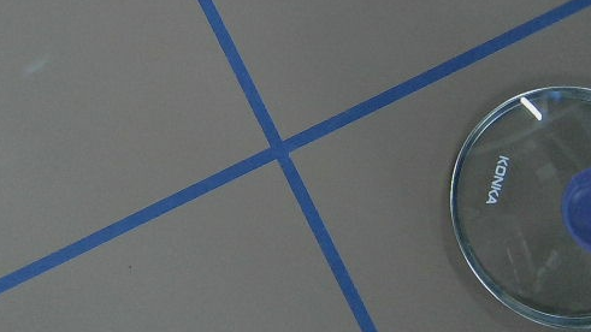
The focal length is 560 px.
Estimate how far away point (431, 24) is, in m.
0.43
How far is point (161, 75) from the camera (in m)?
0.43
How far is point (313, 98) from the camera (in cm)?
42.6
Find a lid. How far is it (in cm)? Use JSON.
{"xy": [537, 213], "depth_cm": 40.7}
